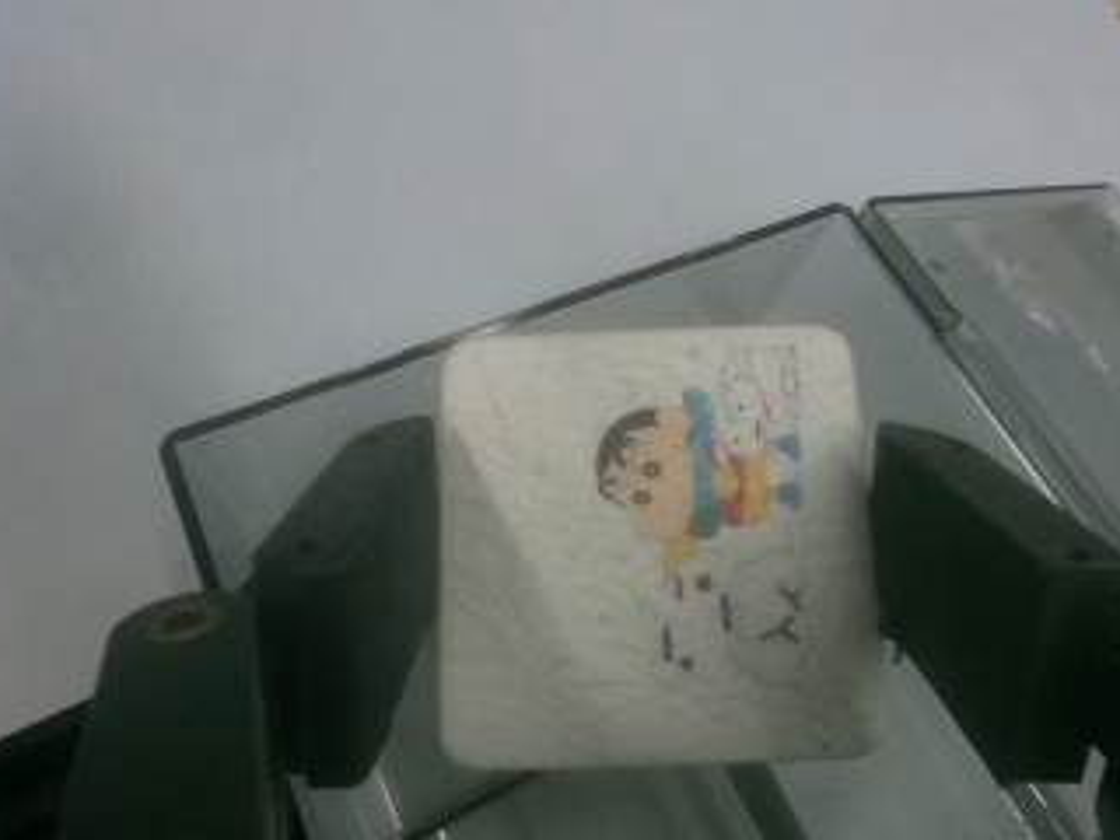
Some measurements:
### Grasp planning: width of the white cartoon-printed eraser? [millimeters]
50mm

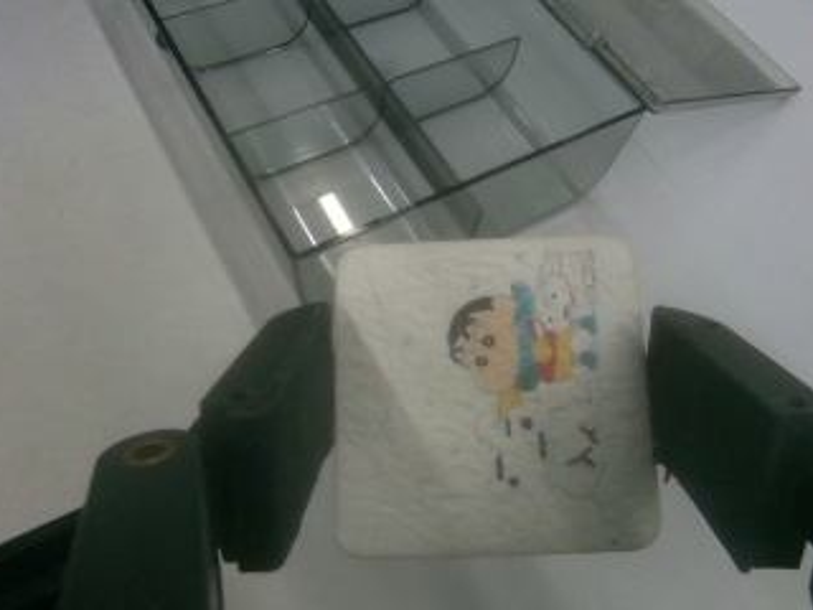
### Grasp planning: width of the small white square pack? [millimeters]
50mm

